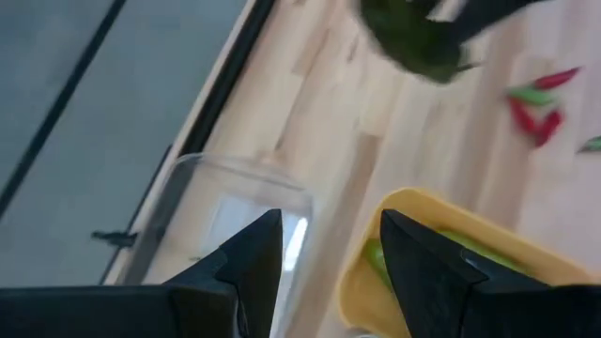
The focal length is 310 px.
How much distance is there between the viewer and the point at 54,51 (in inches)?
66.19

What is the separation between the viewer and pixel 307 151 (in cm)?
40.6

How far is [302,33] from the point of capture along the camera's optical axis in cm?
46.1

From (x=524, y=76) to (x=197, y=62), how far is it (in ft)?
4.79

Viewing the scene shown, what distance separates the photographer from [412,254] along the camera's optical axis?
0.264 ft

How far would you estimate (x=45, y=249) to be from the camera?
135.0 centimetres

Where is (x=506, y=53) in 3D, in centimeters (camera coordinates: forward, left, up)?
(41.2, -27.8, 16.3)

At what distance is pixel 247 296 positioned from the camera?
65mm

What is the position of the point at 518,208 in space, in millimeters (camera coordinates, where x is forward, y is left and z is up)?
(354, -253, -43)

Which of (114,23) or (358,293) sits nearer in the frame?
(358,293)

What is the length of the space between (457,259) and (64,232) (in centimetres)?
172.9

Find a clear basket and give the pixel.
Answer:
[235,203]

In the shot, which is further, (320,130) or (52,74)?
(52,74)

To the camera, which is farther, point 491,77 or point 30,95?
point 30,95

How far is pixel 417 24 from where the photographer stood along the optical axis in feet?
0.61

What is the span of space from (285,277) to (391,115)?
9.77 inches

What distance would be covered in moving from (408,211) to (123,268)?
349 mm

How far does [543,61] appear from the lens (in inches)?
15.83
